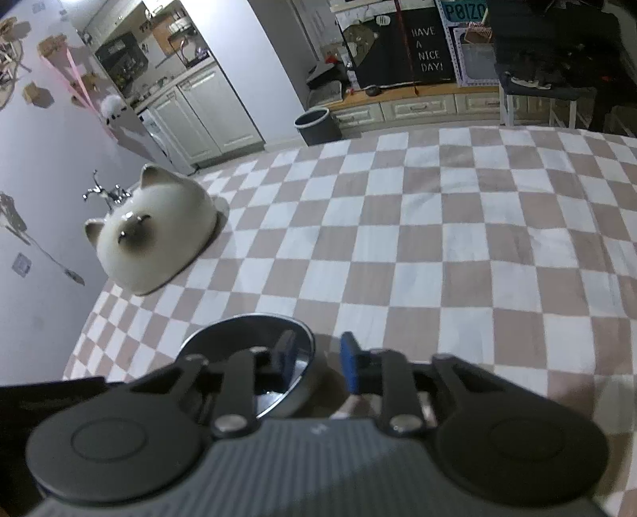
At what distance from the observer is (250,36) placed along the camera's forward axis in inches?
54.76

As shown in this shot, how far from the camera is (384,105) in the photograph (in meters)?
1.646

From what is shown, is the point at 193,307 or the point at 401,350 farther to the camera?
the point at 193,307

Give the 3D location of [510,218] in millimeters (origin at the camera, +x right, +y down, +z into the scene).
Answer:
(161, -44, 211)

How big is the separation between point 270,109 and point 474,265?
81.62 inches

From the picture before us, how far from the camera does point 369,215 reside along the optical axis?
0.898 feet

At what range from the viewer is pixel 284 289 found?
258 mm

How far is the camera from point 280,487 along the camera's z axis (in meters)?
0.040

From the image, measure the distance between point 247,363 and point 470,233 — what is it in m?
0.207

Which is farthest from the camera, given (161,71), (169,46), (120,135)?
(161,71)

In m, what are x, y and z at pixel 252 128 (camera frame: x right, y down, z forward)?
(-0.523, -1.100, 2.080)

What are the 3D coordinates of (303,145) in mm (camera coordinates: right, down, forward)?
(-121, -931, 2078)

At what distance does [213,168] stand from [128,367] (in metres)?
2.494

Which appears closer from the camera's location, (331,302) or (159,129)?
(331,302)

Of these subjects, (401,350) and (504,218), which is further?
(504,218)

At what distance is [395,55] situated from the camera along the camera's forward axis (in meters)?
1.398

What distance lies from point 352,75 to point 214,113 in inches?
43.61

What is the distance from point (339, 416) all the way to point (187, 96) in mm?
2495

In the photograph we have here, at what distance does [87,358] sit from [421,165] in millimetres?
508

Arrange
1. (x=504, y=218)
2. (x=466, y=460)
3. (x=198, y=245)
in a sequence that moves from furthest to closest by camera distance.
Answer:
(x=198, y=245) > (x=504, y=218) > (x=466, y=460)

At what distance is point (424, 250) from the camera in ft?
0.748

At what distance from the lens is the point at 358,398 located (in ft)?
0.587

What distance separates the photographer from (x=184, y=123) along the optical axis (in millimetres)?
2134
